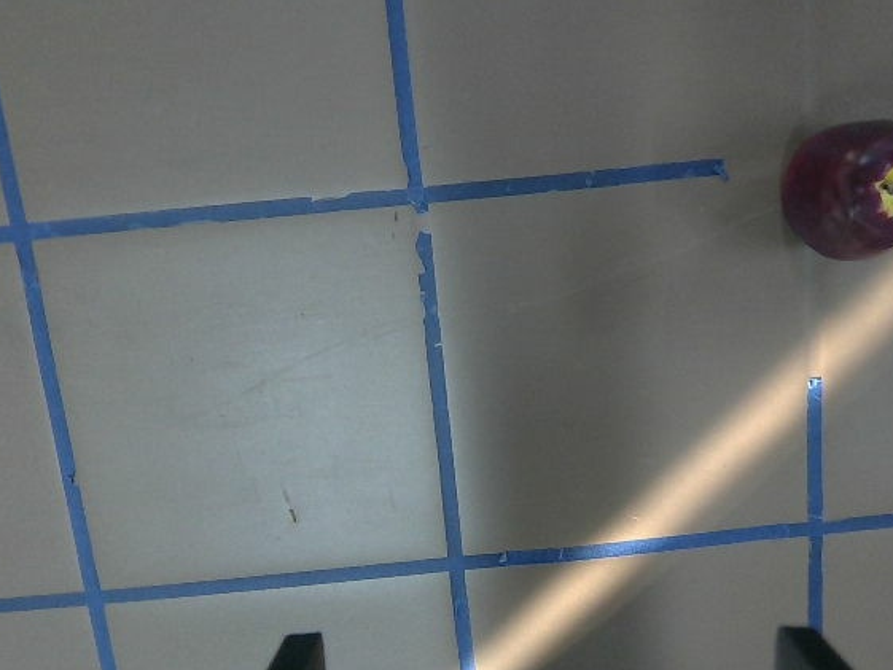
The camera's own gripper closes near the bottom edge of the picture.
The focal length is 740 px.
The fingertips would come level with the apple after a forward move of 0.236 meters.
In the end effector frame, the vertical misalignment between the approach axis and the apple is 0.135 meters up.
Centering the tool tip on the apple calls for a sideways translation of 0.178 meters right.
